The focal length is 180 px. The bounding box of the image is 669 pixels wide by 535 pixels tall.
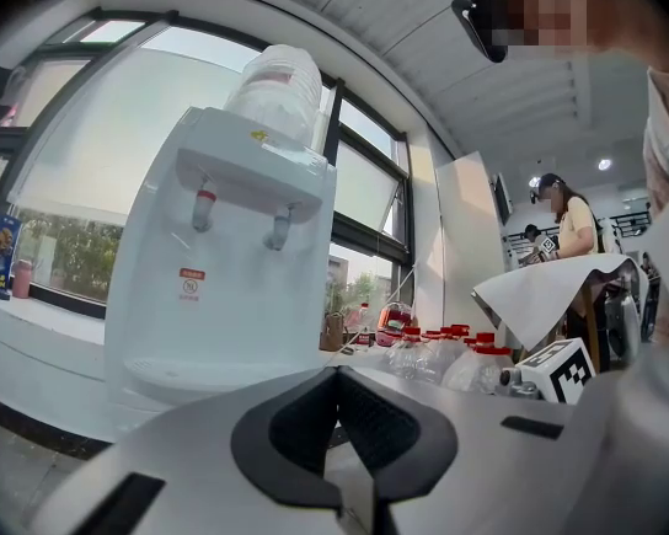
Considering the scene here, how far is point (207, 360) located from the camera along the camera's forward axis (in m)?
0.204

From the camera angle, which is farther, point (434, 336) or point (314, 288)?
point (434, 336)

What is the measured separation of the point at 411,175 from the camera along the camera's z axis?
1665 millimetres

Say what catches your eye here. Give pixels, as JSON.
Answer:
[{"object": "water dispenser", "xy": [215, 273]}]

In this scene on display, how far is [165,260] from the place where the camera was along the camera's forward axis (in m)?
0.193

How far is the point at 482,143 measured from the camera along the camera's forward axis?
6.303 ft

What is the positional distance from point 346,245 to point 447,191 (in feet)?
3.190

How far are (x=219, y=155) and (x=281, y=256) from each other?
0.177 metres

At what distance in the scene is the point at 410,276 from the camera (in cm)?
145.3

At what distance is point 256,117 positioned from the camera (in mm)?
319

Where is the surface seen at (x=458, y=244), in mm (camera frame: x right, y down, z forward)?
(884, -177, 1188)

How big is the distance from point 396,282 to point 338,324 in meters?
0.917

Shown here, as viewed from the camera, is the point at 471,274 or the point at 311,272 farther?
the point at 471,274

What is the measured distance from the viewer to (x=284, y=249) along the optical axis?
0.297 m

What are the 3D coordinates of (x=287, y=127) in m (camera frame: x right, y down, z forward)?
(-0.106, -0.316, 0.359)

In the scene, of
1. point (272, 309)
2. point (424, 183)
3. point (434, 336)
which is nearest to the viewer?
point (272, 309)

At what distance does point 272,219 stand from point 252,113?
262 millimetres

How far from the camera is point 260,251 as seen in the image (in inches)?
10.82
